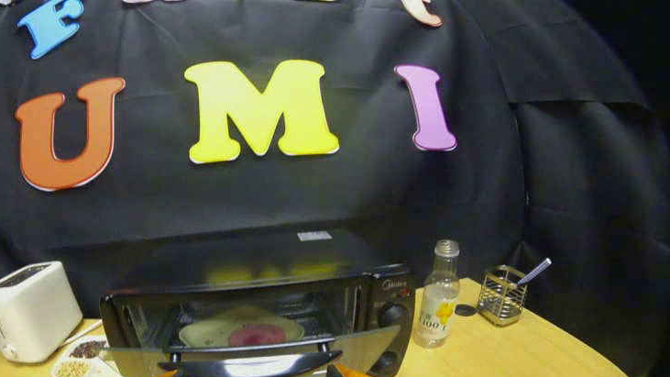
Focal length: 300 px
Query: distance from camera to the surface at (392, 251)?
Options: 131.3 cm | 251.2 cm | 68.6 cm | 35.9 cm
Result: 68.6 cm
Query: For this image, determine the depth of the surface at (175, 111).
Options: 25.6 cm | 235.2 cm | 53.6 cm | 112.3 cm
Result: 53.6 cm
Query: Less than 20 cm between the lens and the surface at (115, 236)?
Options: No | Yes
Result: No
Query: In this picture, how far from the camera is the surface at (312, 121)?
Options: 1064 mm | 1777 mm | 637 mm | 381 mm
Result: 637 mm
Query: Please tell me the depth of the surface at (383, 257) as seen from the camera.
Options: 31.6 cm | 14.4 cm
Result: 31.6 cm
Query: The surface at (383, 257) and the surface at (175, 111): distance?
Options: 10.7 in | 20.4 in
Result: 20.4 in
